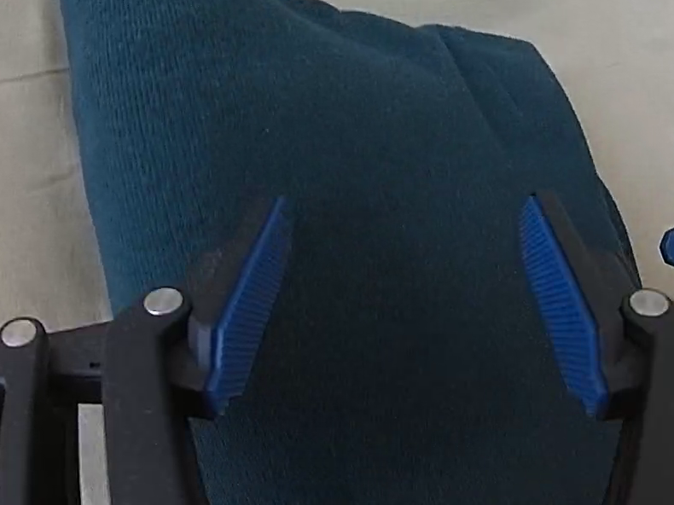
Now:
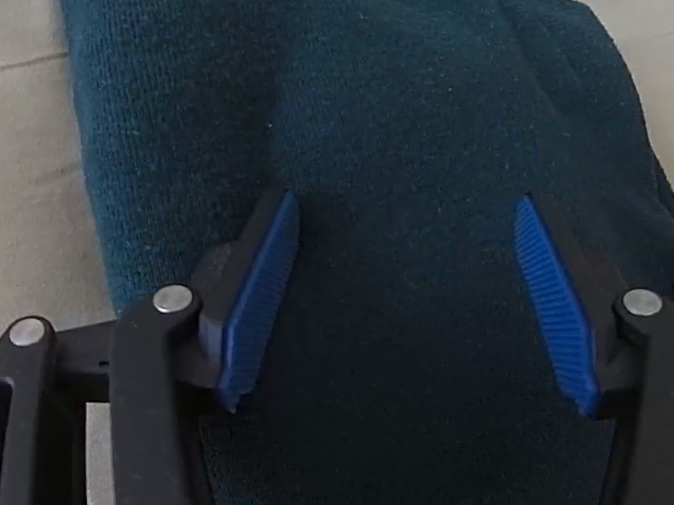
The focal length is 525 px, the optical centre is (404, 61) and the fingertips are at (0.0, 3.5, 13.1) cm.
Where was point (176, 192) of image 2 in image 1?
[166, 201]
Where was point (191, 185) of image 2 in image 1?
[180, 195]
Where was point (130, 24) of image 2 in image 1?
[125, 42]
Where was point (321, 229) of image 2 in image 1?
[306, 236]
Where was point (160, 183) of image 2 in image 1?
[152, 193]
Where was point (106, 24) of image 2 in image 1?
[103, 43]
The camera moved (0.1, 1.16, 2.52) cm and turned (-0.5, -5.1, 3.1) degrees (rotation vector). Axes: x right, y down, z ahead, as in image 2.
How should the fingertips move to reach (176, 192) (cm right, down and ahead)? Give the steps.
Same point in image 1: (166, 201)
Lens distortion: too large to triangulate
Depth ≈ 11.2 cm
Right of the camera ≈ -5.4 cm
Down from the camera ≈ 3.1 cm
From the fingertips = (right, down, depth) - fingertips = (-5.4, 3.1, 11.2) - (0.0, 3.5, 13.1) = (-5.4, -0.4, -1.9) cm
Between the fingers? no
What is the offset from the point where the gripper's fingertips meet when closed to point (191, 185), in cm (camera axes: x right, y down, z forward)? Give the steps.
Same point in image 1: (180, 195)
Lens distortion: too large to triangulate
Depth ≈ 11.4 cm
Right of the camera ≈ -5.0 cm
Down from the camera ≈ 2.9 cm
From the fingertips = (right, down, depth) - fingertips = (-5.0, 2.9, 11.4) - (0.0, 3.5, 13.1) = (-5.0, -0.6, -1.7) cm
Between the fingers? no
